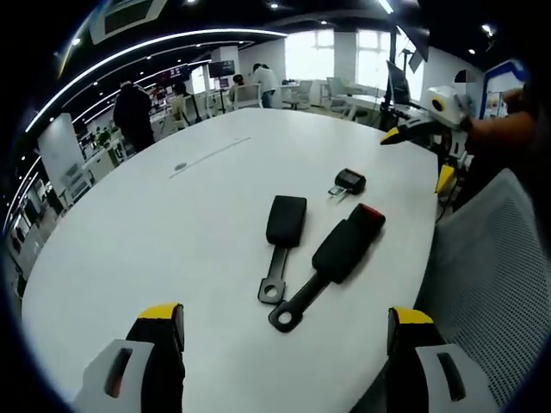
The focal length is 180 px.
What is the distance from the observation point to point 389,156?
0.429 m

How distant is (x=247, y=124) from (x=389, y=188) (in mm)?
565

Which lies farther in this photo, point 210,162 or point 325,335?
point 210,162

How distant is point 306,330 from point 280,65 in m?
4.872

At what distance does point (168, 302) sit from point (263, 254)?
14.4 centimetres

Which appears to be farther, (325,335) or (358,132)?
(358,132)

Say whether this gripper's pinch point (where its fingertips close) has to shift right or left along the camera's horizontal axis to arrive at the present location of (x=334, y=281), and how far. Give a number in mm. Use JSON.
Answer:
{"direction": "right", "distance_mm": 54}

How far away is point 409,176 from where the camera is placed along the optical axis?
35.6 centimetres

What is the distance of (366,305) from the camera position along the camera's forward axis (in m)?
0.177

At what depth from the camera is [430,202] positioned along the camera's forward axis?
292mm

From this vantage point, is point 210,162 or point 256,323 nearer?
point 256,323

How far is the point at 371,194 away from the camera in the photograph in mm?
309

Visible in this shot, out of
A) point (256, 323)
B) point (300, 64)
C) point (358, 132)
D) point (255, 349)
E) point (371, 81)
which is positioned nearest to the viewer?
point (255, 349)

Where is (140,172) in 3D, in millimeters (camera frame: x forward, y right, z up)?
(442, -463, 152)

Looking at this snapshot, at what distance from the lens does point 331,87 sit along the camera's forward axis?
2.211 meters

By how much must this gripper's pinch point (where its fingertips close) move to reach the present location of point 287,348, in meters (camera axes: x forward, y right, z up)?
(0.035, -0.001, -0.071)

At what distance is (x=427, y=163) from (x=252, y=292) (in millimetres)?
587

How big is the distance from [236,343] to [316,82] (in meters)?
4.288

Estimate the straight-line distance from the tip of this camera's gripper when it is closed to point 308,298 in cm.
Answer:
7.9

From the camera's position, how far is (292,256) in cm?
22.8

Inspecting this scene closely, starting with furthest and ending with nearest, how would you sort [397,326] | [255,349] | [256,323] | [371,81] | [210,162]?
1. [371,81]
2. [210,162]
3. [256,323]
4. [255,349]
5. [397,326]

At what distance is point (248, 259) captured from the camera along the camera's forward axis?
228 mm

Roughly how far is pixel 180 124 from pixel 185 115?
0.405 ft

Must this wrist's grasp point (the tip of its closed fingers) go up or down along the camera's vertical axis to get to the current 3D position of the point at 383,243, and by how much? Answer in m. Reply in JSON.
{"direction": "up", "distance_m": 0.025}

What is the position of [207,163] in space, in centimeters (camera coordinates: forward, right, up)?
(42.1, -19.7, 14.4)

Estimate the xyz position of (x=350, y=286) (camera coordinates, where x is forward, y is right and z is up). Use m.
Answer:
(0.195, 0.078, -0.079)

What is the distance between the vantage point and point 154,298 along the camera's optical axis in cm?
18.2
